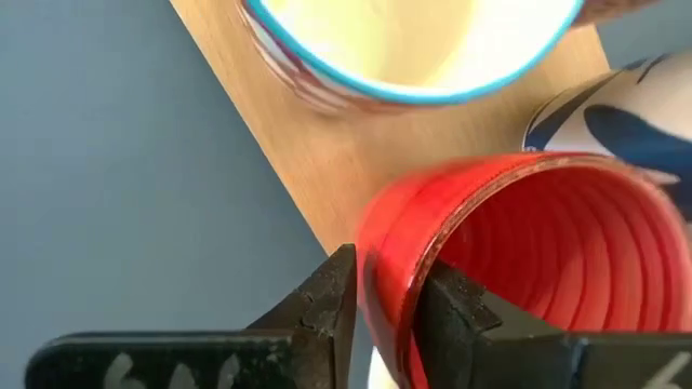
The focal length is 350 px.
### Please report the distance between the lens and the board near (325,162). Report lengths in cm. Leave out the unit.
17.5

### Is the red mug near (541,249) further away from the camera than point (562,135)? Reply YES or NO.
NO.

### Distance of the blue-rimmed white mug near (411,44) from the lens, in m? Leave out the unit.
0.175

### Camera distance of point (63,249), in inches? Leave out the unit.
7.8

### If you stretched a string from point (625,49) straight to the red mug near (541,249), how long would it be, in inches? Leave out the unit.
6.7

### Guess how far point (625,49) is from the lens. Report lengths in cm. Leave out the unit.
21.3

